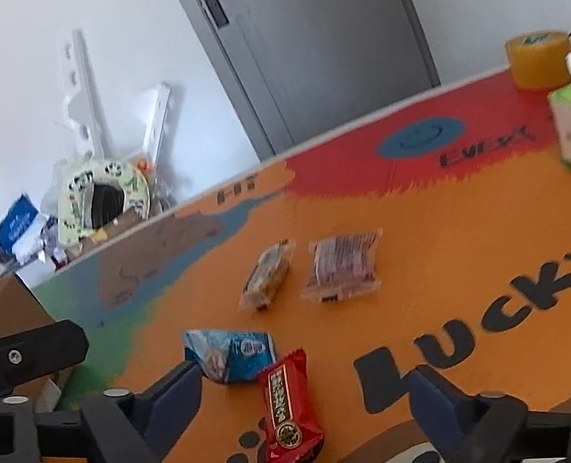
Could you estimate how far the surface at [409, 429] is from the camera (inches)? Format: JSON

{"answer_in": 7.6}

The surface at [331, 127]: how much farther than the surface at [277, 219] (inches)? Format: JSON

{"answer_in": 60.8}

Depth of the surface at [228, 340] from the viewer (inches)? Format: JSON

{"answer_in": 10.2}

Give the 3D distance separating the surface at [228, 340] and the surface at [30, 167]. Use inches. Format: JSON

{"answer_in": 79.5}

between the surface at [208, 318] and the surface at [30, 167] which is further from camera
Format: JSON

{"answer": "surface at [30, 167]"}

